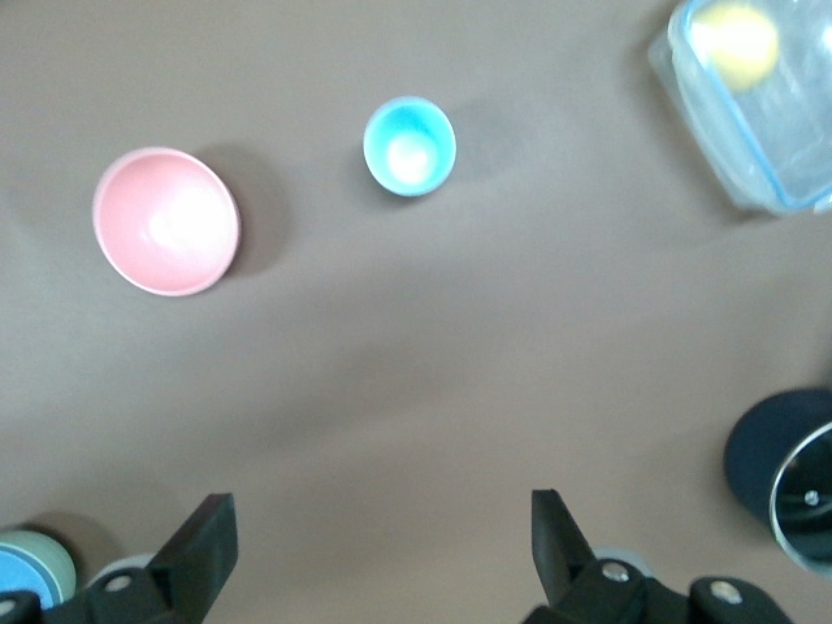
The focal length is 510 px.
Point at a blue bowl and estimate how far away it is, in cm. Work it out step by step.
Location: (408, 135)
Edges: (363, 146), (455, 146)
Apparent span = 455 - 363 = 92 px
Actual span ≈ 8.4 cm
Depth = focal length × actual span / apparent span = 510 × 8.4 / 92 = 46.6 cm
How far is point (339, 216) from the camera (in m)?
0.511
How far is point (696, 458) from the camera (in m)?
0.552
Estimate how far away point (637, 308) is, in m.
0.520
